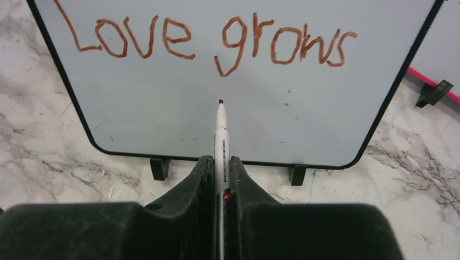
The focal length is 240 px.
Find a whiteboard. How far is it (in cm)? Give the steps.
Position in the image: (305, 97)
Endpoints: (65, 84), (397, 84)
Apparent span = 397 − 65 = 332 px
Real span ≈ 29.6 cm
Depth = focal length × real span / apparent span = 240 × 29.6 / 332 = 21.4 cm
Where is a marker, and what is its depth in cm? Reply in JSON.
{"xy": [222, 196], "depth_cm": 12.0}
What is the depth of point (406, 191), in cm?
28.6
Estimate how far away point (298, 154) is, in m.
0.253
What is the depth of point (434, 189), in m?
0.287
